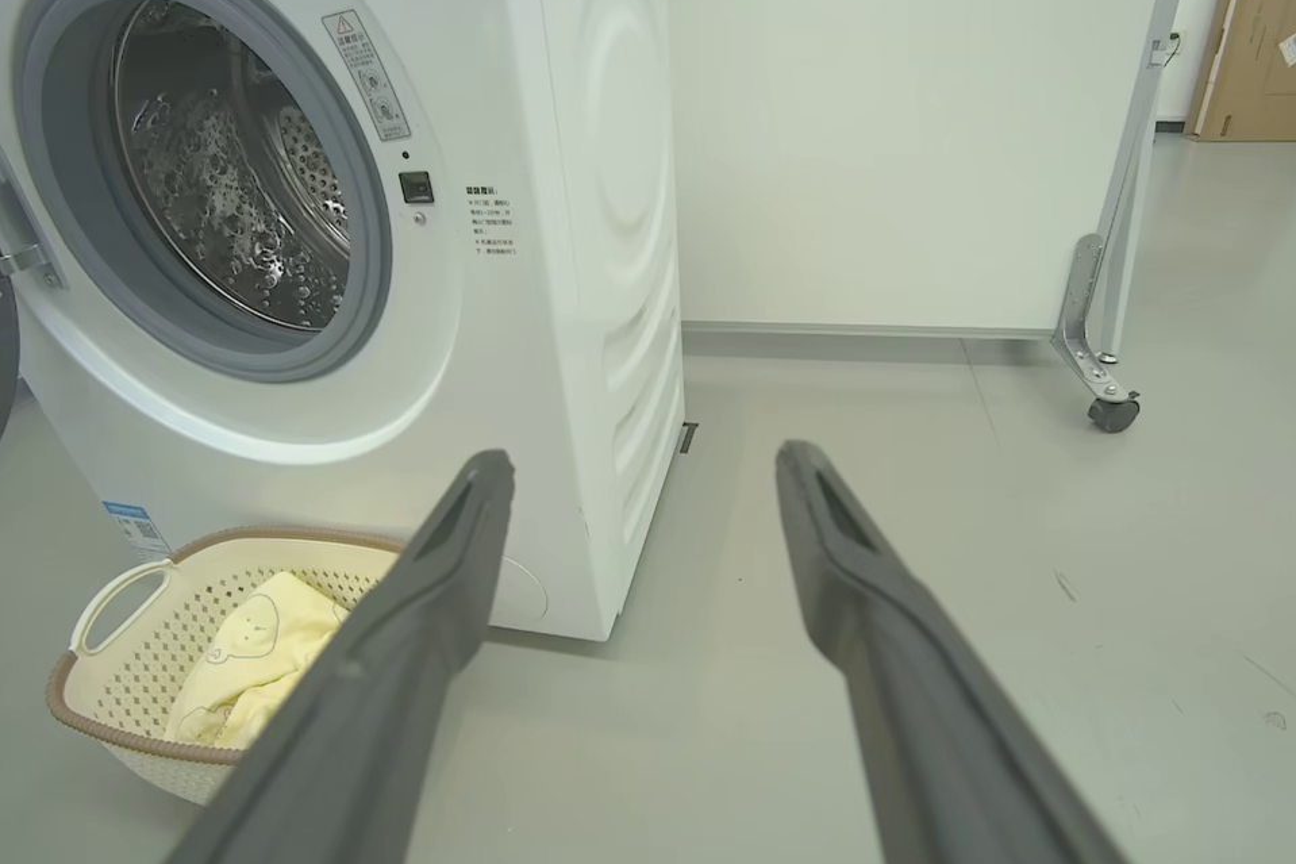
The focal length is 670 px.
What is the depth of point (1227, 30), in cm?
235.4
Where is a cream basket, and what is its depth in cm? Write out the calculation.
Location: (116, 676)
Opposite edges: (110, 750), (285, 527)
Span in pixels = sqrt((285 - 110)^2 + (750 - 527)^2) = 283 px
Real span ≈ 22.9 cm
Distance from the camera = focal length * real span / span in pixels = 670 * 22.9 / 283 = 54.2 cm
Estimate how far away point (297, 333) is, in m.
0.590
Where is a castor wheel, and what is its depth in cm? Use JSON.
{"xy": [1114, 413], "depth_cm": 91.8}
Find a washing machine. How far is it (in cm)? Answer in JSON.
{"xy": [411, 295], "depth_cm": 51.0}
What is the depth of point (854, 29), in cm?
90.8
